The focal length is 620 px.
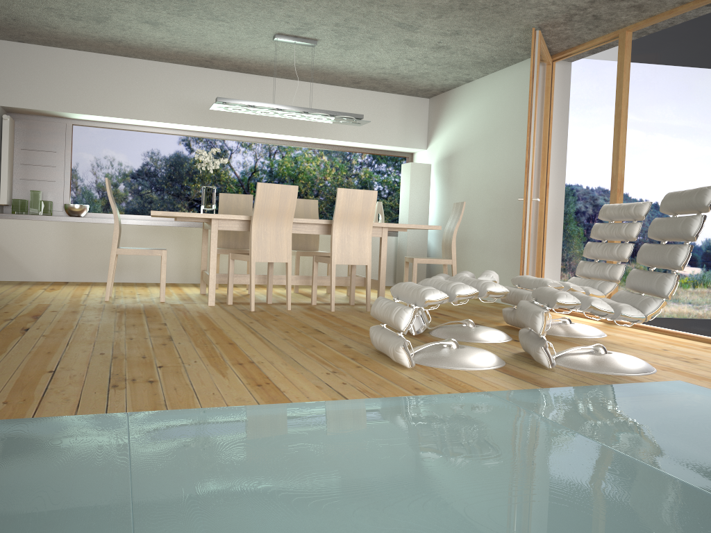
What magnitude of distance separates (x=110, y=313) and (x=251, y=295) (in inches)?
41.2

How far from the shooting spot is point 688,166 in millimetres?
4485

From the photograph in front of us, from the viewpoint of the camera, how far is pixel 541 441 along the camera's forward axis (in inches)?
78.7

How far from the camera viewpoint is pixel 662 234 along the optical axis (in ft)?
11.0

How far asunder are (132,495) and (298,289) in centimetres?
502

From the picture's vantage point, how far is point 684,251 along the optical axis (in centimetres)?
304

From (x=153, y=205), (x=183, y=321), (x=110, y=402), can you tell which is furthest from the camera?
(x=153, y=205)

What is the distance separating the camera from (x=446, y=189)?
7483 millimetres

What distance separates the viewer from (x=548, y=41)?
553cm

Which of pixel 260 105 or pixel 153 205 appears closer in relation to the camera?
pixel 260 105

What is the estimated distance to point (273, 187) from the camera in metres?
4.87

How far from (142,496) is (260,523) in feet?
1.03

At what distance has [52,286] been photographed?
597cm

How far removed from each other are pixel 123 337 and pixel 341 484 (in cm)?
230

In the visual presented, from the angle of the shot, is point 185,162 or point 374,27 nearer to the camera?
point 374,27

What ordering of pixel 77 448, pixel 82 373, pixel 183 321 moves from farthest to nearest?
pixel 183 321, pixel 82 373, pixel 77 448

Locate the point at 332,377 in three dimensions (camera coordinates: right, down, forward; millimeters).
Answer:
(-101, 578, 2754)

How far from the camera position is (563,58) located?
5848 mm

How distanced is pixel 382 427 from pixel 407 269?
4348 mm

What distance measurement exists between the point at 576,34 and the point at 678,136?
1.33 m

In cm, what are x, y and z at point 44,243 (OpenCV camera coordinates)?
(-326, -4, 645)

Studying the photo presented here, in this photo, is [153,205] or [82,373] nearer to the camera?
[82,373]

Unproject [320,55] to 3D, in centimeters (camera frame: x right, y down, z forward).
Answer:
(-36, -196, 628)
